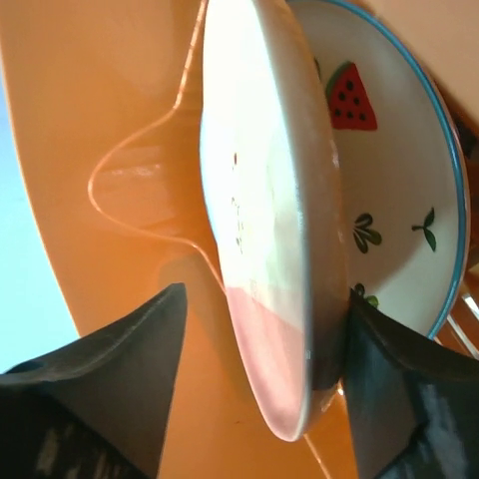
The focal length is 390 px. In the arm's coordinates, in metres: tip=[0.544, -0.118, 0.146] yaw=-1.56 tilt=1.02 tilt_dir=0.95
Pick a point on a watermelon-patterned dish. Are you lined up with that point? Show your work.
Watermelon-patterned dish: at (391, 170)
Spot straight below the gripper: (384, 248)
Gap right in the image ≈ 0.002 m
Gap up in the image ≈ 0.039 m
Image right, in the arm's axes = (cos(yaw), sin(yaw)) = (cos(-1.56), sin(-1.56)) = (0.011, -1.000)
Image up, in the arm's axes = (-sin(yaw), cos(yaw)) = (1.000, 0.011)
Move = gap right × image right + gap up × image up = 0.002 × (0.011, -1.000) + 0.039 × (1.000, 0.011) = (0.039, -0.002) m
New position = tip + move = (0.544, -0.118) + (0.039, -0.002) = (0.583, -0.120) m
Length of the move = √(0.039² + (-0.002)²) = 0.039 m
Lined up (within 0.02 m)? 0.039 ≥ 0.02, so no
